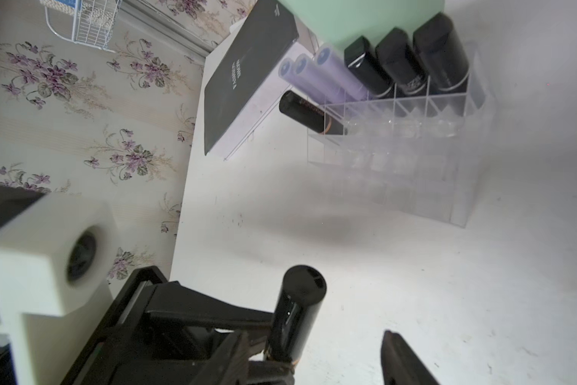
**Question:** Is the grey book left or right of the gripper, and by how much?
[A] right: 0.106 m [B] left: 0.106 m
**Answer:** [B] left: 0.106 m

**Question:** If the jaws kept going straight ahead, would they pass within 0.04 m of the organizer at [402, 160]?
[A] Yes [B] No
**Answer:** [B] No

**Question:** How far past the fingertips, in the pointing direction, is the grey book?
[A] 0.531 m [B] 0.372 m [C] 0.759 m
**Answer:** [B] 0.372 m

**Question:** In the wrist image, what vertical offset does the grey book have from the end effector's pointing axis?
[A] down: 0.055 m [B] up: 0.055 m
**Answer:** [B] up: 0.055 m

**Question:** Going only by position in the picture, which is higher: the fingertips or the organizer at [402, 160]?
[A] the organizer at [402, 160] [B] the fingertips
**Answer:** [A] the organizer at [402, 160]

